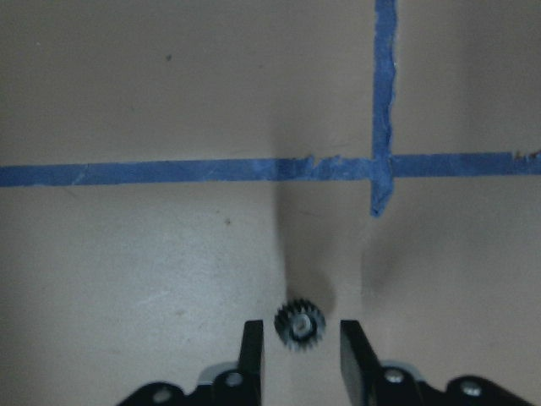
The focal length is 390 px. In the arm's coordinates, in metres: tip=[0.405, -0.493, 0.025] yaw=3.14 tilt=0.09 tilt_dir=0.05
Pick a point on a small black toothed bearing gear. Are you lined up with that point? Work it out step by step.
Small black toothed bearing gear: at (299, 321)
Going straight down, the gripper lands at: (302, 325)
Gap right in the image ~ -0.002 m
Gap up in the image ~ 0.002 m
Image right, in the arm's axes = (cos(yaw), sin(yaw)) = (cos(3.14), sin(3.14)) = (-1.000, 0.002)
Image up, in the arm's axes = (-sin(yaw), cos(yaw)) = (-0.002, -1.000)
Move = gap right * image right + gap up * image up = -0.002 * (-1.000, 0.002) + 0.002 * (-0.002, -1.000) = (0.002, -0.002) m
New position = tip + move = (0.405, -0.493) + (0.002, -0.002) = (0.407, -0.495) m
Length of the move = sqrt(0.002**2 + (-0.002)**2) = 0.003 m
Lined up (within 0.02 m)? 0.003 < 0.02, so yes
